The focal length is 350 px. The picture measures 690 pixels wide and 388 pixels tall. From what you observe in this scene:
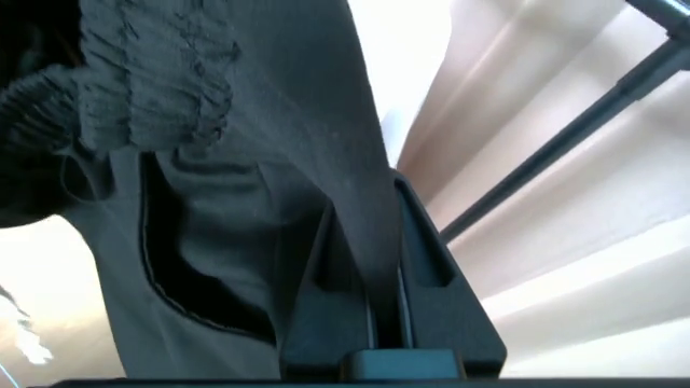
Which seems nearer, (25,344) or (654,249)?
(654,249)

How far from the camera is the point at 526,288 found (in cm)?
76.1

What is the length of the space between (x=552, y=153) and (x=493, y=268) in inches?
20.93

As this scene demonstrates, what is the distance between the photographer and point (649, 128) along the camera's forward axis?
0.453 m

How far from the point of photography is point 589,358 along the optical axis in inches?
27.69

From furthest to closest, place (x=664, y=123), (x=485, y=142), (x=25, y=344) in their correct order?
(x=25, y=344)
(x=485, y=142)
(x=664, y=123)

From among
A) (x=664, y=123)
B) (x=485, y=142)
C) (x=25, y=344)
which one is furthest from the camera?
(x=25, y=344)

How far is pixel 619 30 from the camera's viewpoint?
40.8 centimetres

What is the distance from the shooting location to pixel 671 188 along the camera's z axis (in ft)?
1.557

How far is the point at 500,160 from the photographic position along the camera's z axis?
620 mm

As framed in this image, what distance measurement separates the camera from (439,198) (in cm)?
79.5

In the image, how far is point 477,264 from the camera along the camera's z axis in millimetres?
826

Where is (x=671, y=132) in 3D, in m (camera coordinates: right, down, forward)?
(0.421, -0.077, 0.440)

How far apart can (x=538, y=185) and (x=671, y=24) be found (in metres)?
0.402

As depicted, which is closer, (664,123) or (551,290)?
(664,123)

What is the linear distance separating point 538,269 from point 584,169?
0.266 metres

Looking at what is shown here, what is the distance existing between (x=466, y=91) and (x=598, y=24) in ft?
0.639

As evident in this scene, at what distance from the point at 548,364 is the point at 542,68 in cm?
67.1

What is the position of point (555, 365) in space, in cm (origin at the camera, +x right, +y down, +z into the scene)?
(47.5, 38.8, 76.4)

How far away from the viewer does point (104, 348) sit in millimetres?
966

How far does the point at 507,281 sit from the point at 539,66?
50.0 cm

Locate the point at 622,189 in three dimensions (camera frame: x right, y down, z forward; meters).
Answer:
(0.422, -0.004, 0.518)

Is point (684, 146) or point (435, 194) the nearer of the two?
point (684, 146)
